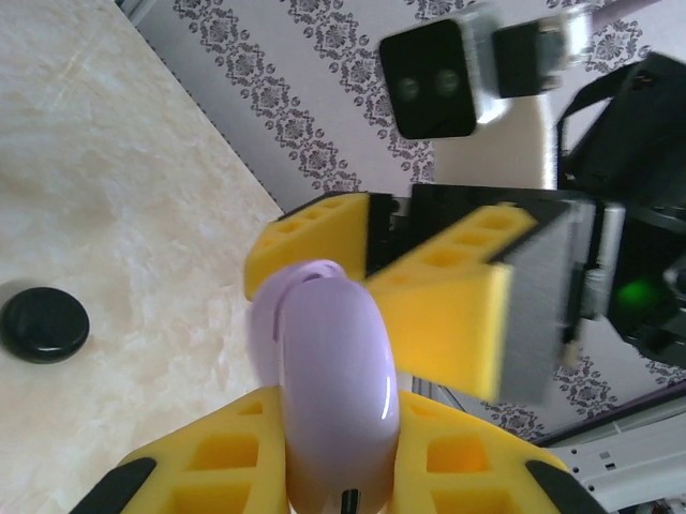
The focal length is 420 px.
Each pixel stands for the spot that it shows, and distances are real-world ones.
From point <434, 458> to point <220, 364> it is 33cm.
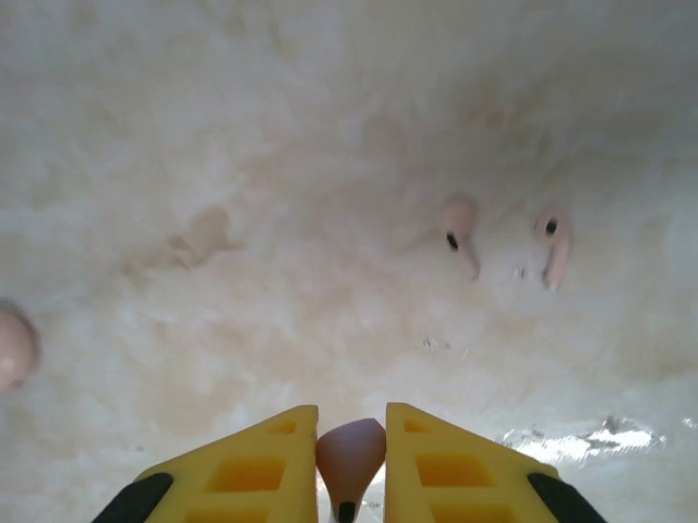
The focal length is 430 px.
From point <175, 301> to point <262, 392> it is 7cm.
